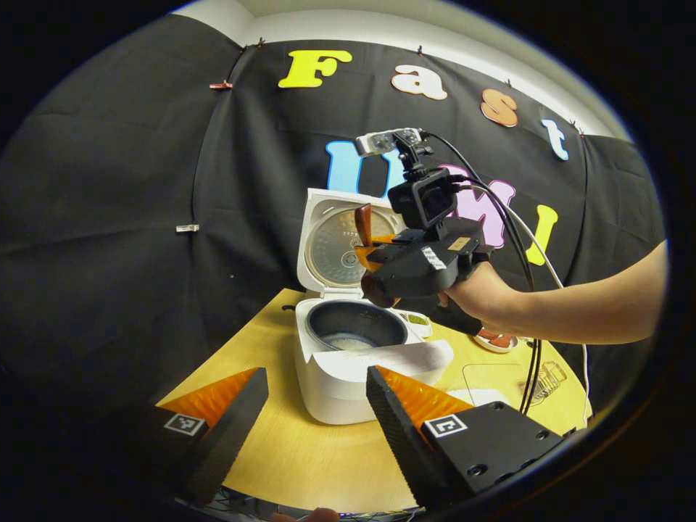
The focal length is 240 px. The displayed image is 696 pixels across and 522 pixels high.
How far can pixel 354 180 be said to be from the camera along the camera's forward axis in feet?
2.571

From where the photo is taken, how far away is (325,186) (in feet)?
2.582

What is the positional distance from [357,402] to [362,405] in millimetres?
17

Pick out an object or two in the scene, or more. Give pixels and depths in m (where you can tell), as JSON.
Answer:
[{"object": "rice cooker", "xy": [349, 355], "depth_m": 0.288}, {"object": "tabletop", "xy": [299, 457]}]

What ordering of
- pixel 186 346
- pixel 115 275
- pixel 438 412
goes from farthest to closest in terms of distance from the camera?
pixel 186 346
pixel 115 275
pixel 438 412

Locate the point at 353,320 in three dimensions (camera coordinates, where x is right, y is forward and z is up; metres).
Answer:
(0.015, 0.527, -0.158)

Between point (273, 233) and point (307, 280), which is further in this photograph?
point (273, 233)

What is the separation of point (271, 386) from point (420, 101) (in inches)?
45.12

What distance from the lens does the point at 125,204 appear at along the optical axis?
16.71 inches

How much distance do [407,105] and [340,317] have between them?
0.900 metres

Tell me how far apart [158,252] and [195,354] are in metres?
0.555

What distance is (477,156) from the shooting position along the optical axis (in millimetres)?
739

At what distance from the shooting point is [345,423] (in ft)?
0.983

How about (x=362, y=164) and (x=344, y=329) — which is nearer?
(x=344, y=329)

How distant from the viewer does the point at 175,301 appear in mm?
688

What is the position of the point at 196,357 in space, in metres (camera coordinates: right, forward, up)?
(-0.671, 0.798, -0.502)

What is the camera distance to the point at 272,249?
831mm

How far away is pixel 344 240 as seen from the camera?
478mm
